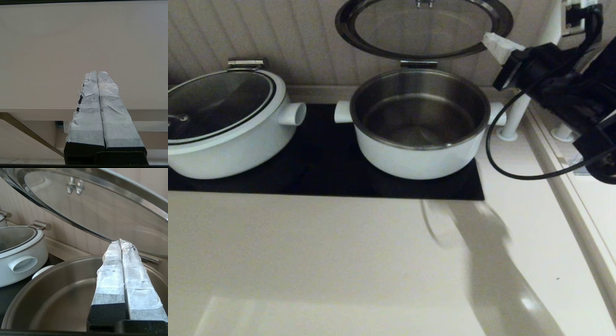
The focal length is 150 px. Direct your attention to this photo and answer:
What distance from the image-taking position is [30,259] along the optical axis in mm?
536

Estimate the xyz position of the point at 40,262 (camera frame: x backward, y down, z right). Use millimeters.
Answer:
(-575, 38, -155)

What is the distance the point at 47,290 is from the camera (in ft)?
1.288

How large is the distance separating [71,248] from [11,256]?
0.265 metres

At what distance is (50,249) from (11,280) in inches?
9.88

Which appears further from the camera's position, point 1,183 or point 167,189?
point 1,183

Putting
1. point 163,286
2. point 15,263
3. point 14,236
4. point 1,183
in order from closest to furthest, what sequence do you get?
1. point 163,286
2. point 15,263
3. point 14,236
4. point 1,183

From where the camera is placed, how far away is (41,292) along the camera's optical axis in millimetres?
379

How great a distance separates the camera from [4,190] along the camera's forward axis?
1.010 meters

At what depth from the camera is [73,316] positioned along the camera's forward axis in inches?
14.58

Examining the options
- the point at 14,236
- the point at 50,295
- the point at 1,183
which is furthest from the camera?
the point at 1,183

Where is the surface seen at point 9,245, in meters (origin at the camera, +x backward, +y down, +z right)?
(-0.707, -0.027, -0.318)

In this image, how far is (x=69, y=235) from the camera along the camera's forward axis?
2.266ft

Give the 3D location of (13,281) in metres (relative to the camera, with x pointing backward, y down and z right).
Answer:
(-0.528, 0.095, -0.224)

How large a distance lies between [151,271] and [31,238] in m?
0.435

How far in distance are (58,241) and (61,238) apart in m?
0.037

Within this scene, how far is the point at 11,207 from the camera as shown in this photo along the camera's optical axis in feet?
3.414

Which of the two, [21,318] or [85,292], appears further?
[85,292]

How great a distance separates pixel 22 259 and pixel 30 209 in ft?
1.481

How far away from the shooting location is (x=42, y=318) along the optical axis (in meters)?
0.362

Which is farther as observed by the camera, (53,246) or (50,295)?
(53,246)

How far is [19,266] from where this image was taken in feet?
1.686

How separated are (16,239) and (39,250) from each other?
7.59 inches
